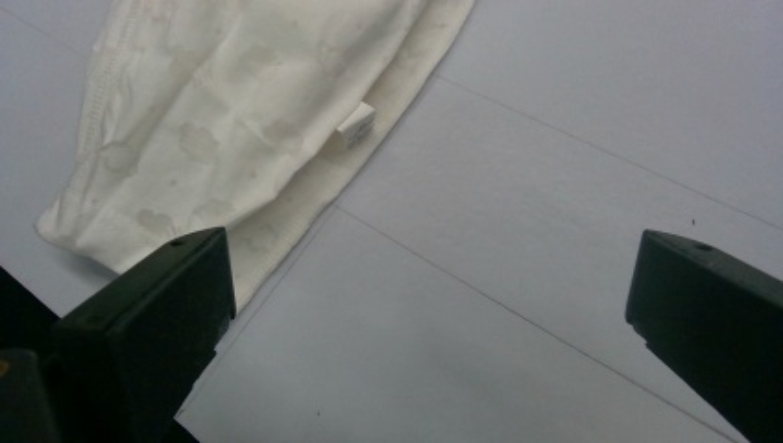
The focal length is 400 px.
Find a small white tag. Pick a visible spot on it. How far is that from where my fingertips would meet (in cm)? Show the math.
Where the fingertips would meet: at (422, 244), depth ≈ 11.2 cm
Small white tag: at (357, 124), depth ≈ 18.3 cm
Ahead = object depth - fingertip depth = 18.3 - 11.2 = 7.1 cm
Right of the fingertips ≈ -2.4 cm
Down from the fingertips ≈ -5.0 cm
Total distance = sqrt(ahead^2 + right^2 + down^2) = sqrt(7.1^2 + (-2.4)^2 + (-5.0)^2) = 9.0 cm
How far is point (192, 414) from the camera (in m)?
0.155
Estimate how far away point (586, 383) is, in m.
0.152
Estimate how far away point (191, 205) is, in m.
0.169
